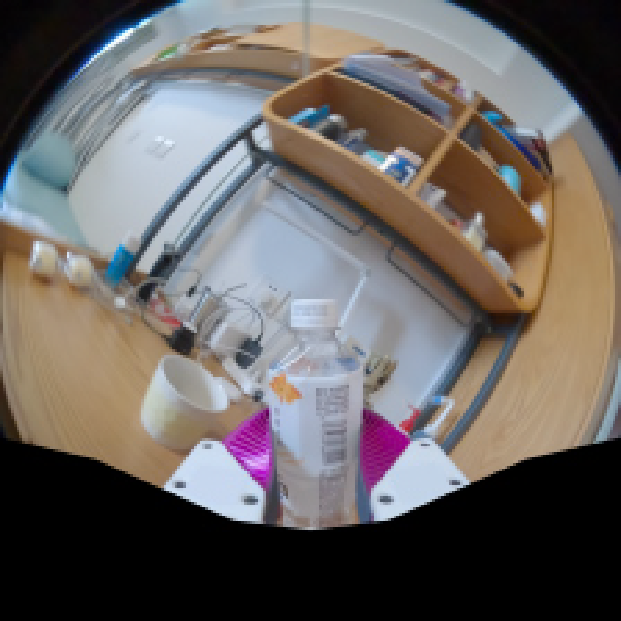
Q: which one is more distant the point at [123, 328] or the point at [395, 170]
A: the point at [395, 170]
Q: Estimate how far from the lens the point at [281, 126] is.
A: around 16.4 in
Q: Distance from camera: which is greater, the point at [339, 284] or the point at [120, 359]?
A: the point at [339, 284]
Q: I want to know how far the point at [486, 334] is from the camera.
A: around 22.4 in
Q: depth from camera for the point at [314, 261]
A: around 25.8 in
